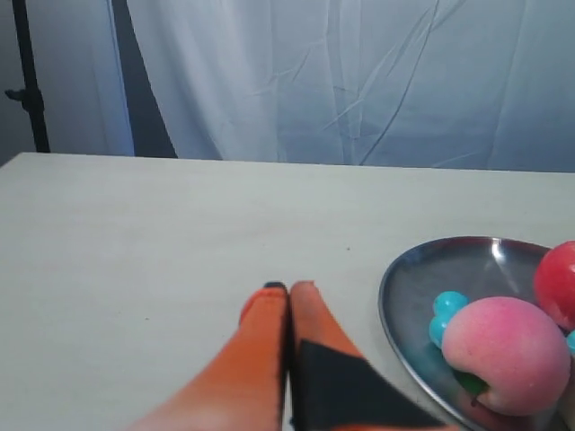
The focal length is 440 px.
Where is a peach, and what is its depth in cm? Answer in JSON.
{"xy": [505, 354], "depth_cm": 27.7}
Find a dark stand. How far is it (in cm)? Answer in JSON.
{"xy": [26, 80], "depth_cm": 58.6}
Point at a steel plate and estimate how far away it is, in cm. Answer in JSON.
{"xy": [403, 278], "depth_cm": 41.3}
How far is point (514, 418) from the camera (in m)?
0.294
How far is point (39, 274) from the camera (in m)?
0.427
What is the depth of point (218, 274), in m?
0.434
